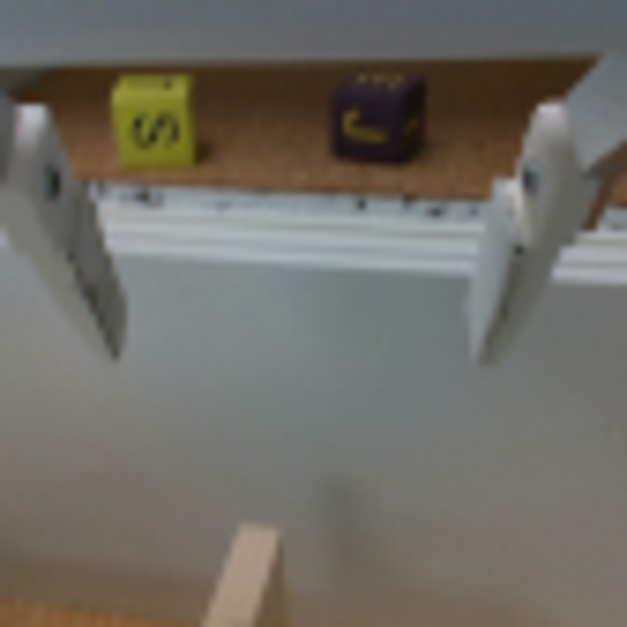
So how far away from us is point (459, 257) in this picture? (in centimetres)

about 33.1 centimetres

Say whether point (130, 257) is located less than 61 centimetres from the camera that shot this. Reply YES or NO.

YES

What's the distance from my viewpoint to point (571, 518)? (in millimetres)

about 365 millimetres

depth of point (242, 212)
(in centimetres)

about 37.5 centimetres

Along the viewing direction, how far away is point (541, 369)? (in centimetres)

about 33.0 centimetres

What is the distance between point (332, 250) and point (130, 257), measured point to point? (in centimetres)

about 8.9 centimetres

